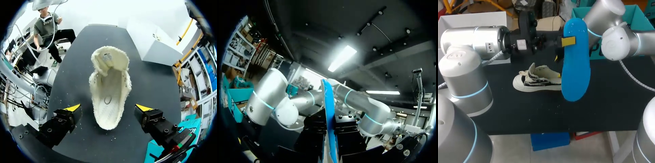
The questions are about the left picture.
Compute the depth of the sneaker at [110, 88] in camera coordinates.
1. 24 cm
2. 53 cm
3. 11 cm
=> 1.
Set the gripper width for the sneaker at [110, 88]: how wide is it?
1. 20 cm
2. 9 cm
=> 2.
